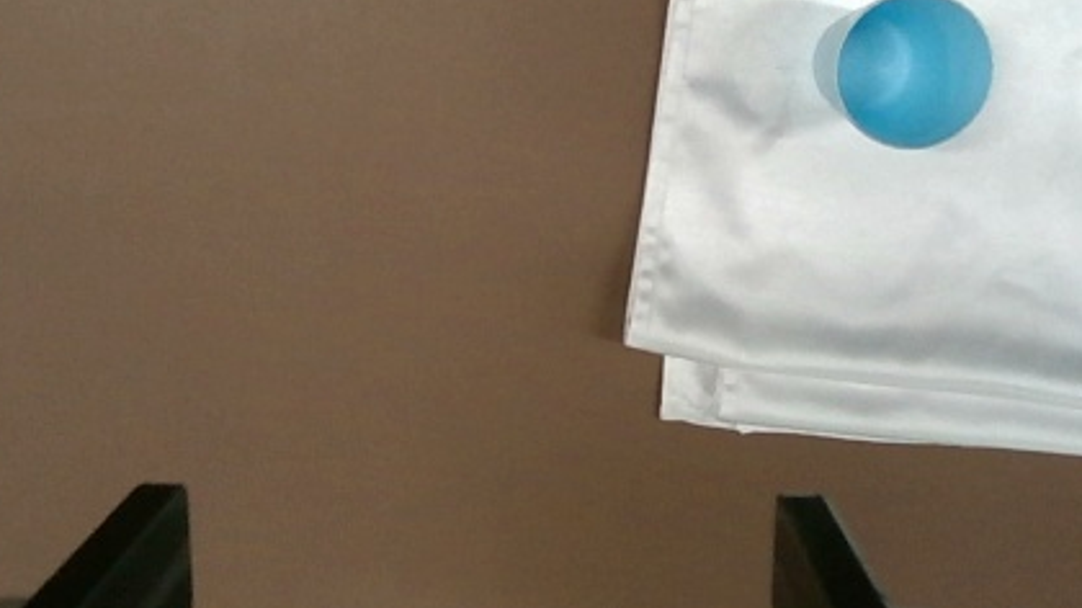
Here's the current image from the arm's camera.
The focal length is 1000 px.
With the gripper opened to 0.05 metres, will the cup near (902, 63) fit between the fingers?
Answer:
no
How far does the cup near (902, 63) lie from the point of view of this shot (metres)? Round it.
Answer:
It's roughly 0.47 metres from the lens.
